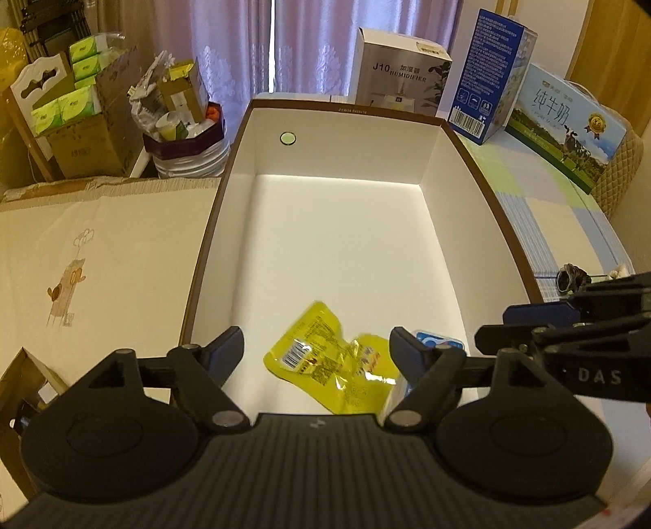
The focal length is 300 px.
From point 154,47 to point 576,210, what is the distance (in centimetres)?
175.1

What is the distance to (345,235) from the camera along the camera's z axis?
1.156 feet

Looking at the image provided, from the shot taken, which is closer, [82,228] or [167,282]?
[167,282]

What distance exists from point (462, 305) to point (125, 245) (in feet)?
2.412

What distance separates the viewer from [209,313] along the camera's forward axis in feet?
0.638

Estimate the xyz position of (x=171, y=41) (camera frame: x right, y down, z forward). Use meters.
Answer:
(-0.710, -1.048, 1.066)

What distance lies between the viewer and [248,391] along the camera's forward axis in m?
0.239

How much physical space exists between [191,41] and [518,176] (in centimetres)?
146.1

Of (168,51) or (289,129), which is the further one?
(168,51)

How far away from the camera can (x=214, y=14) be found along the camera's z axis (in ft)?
3.271

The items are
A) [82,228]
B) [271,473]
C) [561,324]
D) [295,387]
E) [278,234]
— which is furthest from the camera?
[82,228]

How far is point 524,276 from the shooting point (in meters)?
0.201

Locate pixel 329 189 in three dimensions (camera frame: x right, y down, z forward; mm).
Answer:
(16, -91, 397)

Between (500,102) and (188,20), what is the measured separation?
1.363m

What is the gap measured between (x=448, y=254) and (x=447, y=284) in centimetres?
3.8

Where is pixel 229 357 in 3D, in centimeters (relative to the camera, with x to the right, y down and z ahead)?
(-3.8, 4.2, 12.1)

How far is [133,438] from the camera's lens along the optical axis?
4.6cm

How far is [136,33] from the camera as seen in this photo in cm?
97.6

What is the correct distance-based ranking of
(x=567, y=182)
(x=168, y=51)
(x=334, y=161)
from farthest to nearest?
1. (x=168, y=51)
2. (x=567, y=182)
3. (x=334, y=161)

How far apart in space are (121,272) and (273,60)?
1.149 metres

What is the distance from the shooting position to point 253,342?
267mm

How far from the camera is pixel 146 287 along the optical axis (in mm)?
590
